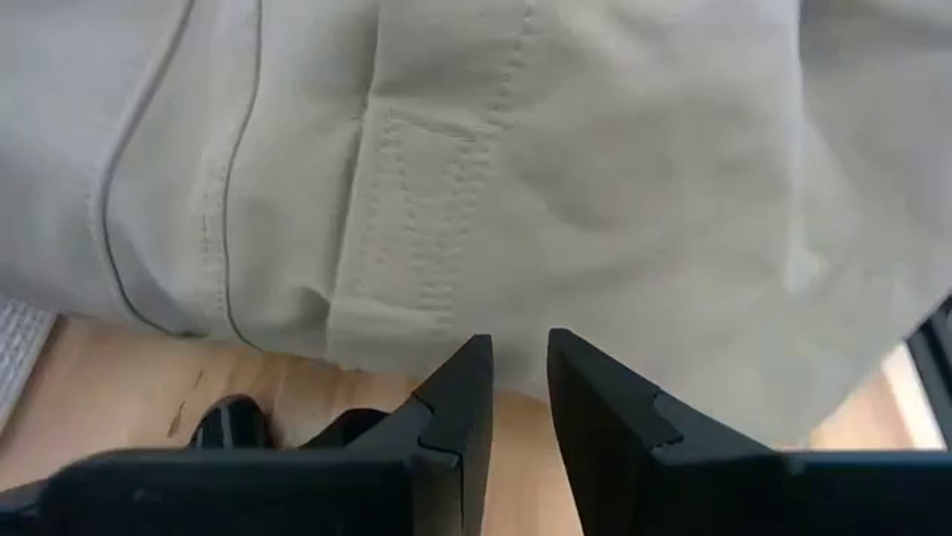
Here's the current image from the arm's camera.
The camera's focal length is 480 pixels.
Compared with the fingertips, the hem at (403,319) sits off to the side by 0.03 m left.
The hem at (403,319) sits 0.11 m from the camera.
